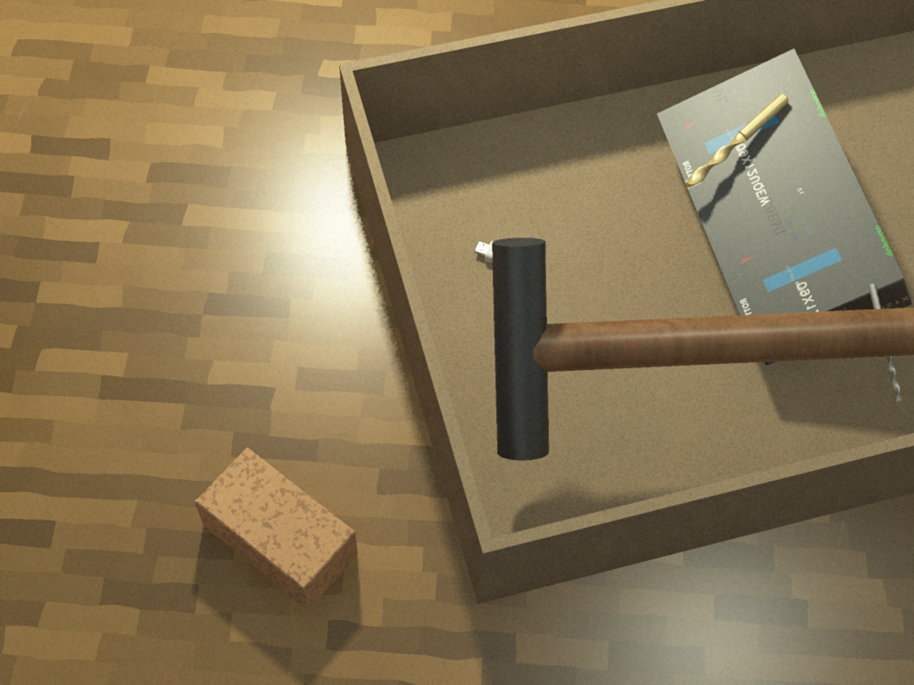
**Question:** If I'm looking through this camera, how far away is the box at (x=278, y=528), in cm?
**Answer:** Approximately 74.2 centimetres.

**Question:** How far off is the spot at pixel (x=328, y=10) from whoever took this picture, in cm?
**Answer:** Approximately 94.6 centimetres.

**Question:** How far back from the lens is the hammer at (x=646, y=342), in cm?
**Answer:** Approximately 74.0 centimetres.

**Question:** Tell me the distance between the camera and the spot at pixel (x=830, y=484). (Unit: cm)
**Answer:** Approximately 74.5 centimetres.

